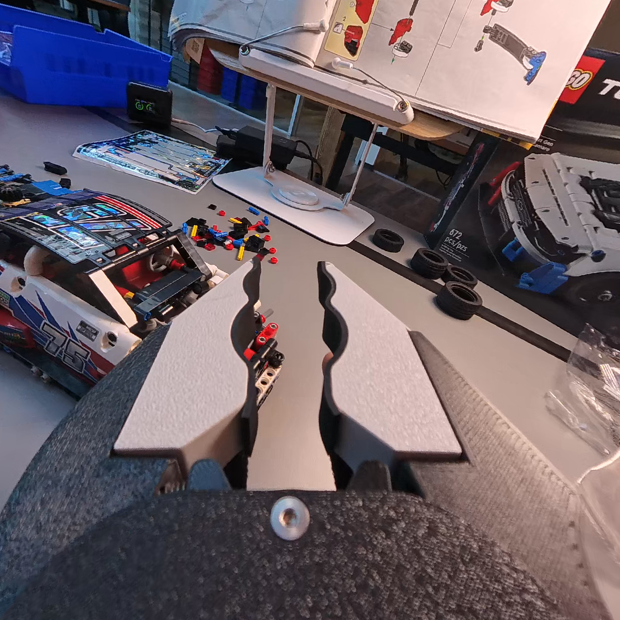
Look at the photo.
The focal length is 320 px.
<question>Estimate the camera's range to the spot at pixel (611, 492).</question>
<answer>The spot at pixel (611, 492) sits about 21.2cm away.</answer>
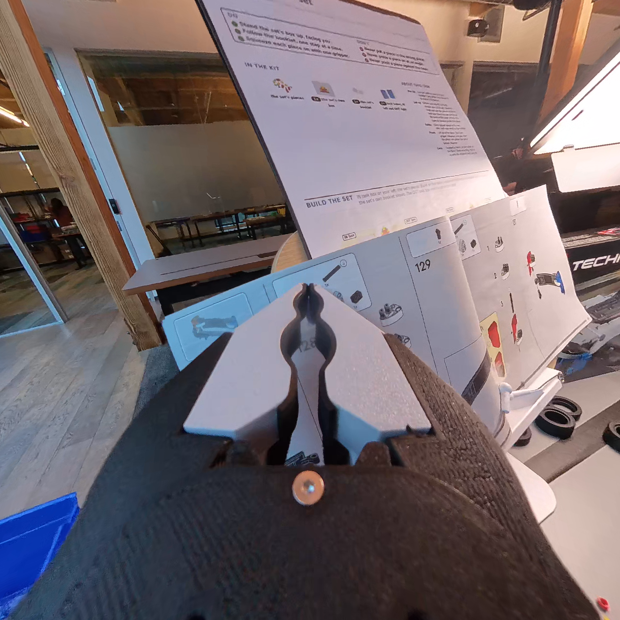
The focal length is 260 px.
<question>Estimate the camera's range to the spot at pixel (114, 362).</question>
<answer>The spot at pixel (114, 362) sits about 206.1cm away.</answer>
